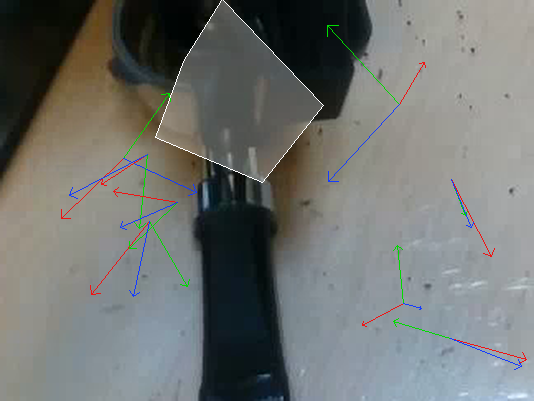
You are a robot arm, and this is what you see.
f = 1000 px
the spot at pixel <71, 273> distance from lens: 12.7 inches
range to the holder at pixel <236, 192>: 12.0 inches
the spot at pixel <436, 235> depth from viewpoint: 12.3 inches
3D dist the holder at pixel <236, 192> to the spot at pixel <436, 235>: 2.5 inches
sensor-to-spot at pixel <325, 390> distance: 11.7 inches
